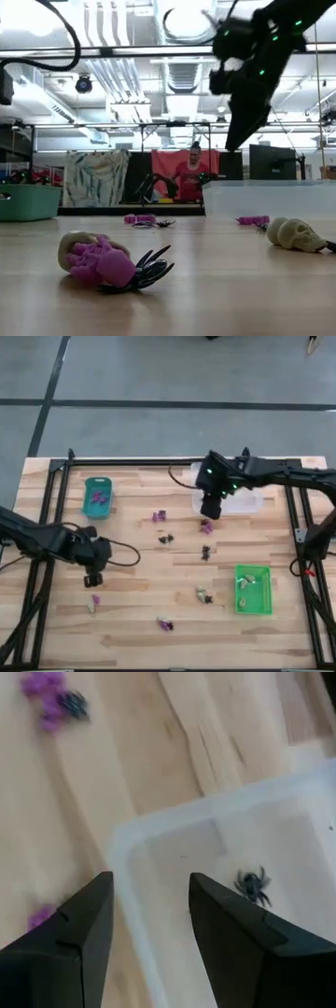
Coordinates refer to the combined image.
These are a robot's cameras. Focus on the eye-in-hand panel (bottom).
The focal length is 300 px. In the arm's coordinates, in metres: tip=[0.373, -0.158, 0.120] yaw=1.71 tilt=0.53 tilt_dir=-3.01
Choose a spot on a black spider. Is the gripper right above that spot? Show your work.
Black spider: at (254, 886)
Where the gripper would land: (142, 889)
Error right in the picture ~ 0.084 m
Error up in the picture ~ 0.002 m
Picture right, in the arm's axes = (cos(yaw), sin(yaw)) = (cos(1.71), sin(1.71)) = (-0.139, 0.990)
Picture up, in the arm's axes = (-sin(yaw), cos(yaw)) = (-0.990, -0.139)
Move = error right * picture right + error up * picture up = 0.084 * (-0.139, 0.990) + 0.002 * (-0.990, -0.139) = (-0.014, 0.083) m
Target = tip + move = (0.373, -0.158) + (-0.014, 0.083) = (0.359, -0.075) m
Length of the move = sqrt((-0.014)**2 + 0.083**2) = 0.084 m
Lined up (within 0.02 m)? 0.084 >= 0.02, so no
